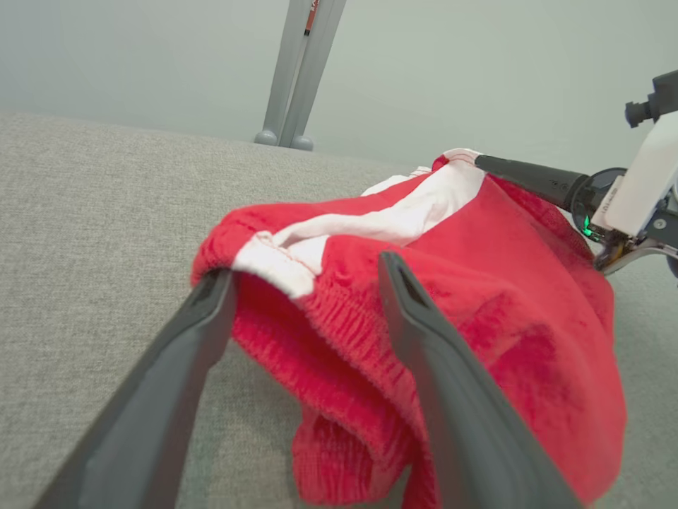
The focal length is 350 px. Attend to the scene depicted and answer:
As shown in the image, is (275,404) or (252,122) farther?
(252,122)

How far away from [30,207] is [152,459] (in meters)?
0.179

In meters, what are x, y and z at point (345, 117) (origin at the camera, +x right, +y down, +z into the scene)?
(0.011, -0.245, 0.616)

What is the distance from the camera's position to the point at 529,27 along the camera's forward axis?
59.3 cm

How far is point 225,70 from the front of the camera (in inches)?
19.46

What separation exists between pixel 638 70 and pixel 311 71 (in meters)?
0.682

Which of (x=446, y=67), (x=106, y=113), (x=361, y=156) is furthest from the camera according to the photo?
(x=361, y=156)

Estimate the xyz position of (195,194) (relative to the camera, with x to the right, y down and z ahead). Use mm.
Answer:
(-92, -38, 212)

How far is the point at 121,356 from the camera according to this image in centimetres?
12.9

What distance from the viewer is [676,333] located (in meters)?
0.306

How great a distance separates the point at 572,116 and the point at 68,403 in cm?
94.5

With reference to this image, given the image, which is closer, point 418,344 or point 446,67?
point 418,344

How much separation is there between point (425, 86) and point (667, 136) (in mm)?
489

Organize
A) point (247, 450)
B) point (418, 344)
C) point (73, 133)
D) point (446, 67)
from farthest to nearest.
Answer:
1. point (446, 67)
2. point (73, 133)
3. point (247, 450)
4. point (418, 344)

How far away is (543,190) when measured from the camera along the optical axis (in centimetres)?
24.9

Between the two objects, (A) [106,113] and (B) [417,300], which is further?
(A) [106,113]

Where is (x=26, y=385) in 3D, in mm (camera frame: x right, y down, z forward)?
(-111, 47, 110)

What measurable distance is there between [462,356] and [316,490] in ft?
0.258

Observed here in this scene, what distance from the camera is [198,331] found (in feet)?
0.238

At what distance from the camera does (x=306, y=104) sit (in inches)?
22.73

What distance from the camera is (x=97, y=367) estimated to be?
0.403ft

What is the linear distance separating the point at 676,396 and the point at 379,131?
54.8cm

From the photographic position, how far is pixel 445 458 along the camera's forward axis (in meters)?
0.064
